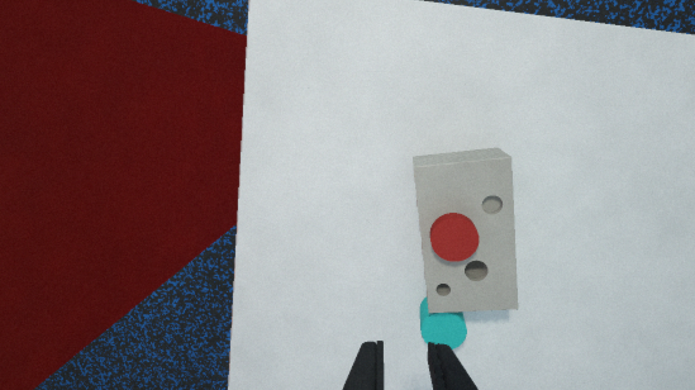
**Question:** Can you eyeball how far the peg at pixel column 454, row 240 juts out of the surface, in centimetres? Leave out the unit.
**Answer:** 0.9

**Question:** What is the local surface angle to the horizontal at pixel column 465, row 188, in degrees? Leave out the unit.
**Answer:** 0

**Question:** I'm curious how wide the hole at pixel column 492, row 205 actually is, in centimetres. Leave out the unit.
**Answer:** 1.4

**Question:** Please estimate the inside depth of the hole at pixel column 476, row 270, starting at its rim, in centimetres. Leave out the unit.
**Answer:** 1.8

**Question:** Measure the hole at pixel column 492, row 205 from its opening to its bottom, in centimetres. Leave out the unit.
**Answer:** 0.5

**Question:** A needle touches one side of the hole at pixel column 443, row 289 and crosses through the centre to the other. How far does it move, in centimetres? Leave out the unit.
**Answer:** 1.0

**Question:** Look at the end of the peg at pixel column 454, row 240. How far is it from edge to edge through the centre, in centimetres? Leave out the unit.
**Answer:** 3.2

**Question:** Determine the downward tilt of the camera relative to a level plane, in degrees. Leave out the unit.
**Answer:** 70

